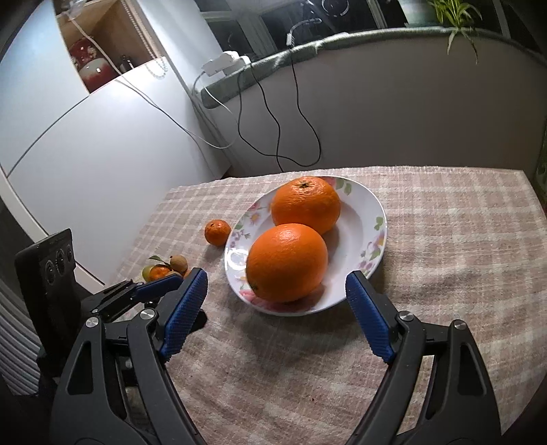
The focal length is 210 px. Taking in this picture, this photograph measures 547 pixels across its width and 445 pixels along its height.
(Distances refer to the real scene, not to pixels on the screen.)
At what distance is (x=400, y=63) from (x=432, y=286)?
480mm

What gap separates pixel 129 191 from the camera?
1.546 feet

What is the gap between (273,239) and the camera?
0.543ft

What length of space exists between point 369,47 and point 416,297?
505 millimetres

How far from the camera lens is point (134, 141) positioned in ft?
1.55

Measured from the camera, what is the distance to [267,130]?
60.8 cm

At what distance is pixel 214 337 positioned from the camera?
195mm

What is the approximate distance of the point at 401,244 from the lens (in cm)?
18.7

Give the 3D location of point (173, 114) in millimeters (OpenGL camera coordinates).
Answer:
(-331, 331, -575)

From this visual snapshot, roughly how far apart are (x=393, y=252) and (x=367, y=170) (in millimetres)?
146

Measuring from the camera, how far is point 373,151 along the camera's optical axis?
0.55 meters

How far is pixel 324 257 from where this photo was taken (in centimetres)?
16.5

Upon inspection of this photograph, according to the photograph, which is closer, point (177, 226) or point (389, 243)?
point (389, 243)

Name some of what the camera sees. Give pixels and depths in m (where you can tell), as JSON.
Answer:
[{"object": "flowered white plate", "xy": [369, 212], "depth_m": 0.202}, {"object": "white cabinet", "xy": [85, 144]}, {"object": "cloth-covered table", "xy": [444, 240], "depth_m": 0.165}]

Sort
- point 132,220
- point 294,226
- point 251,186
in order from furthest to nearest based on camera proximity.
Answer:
1. point 132,220
2. point 251,186
3. point 294,226

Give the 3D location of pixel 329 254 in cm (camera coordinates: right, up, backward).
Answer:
(5.7, -4.1, -21.4)

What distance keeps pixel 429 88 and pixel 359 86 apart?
18.8 cm

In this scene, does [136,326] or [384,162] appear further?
[384,162]
